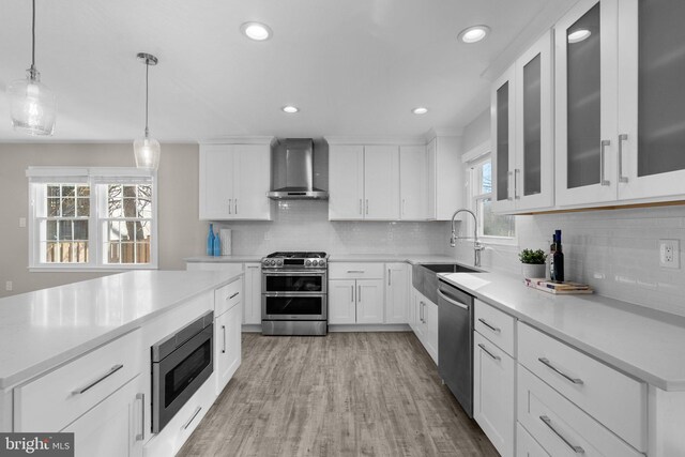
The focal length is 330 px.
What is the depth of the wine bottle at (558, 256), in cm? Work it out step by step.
Opposite edges: (557, 229), (559, 282)
True span ~ 31.3 cm
Apparent span = sqrt((559 - 557)**2 + (282 - 229)**2) = 53 px
Depth = focal length * true span / apparent span = 330 * 31.3 / 53 = 194.9 cm
